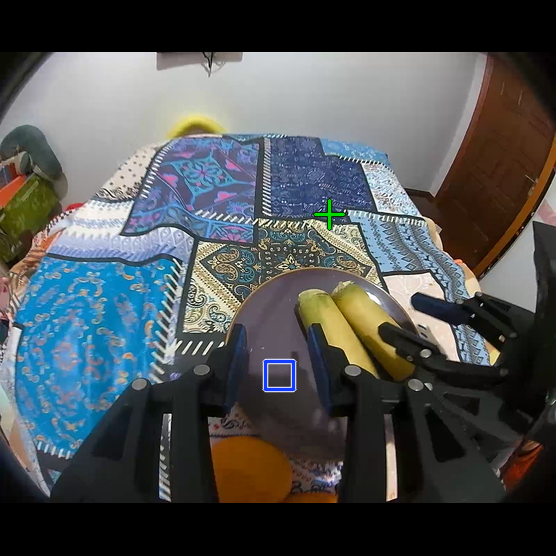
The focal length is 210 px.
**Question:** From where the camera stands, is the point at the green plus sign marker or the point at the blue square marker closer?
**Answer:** the point at the blue square marker

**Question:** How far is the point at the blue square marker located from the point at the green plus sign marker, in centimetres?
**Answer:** 25.0 cm

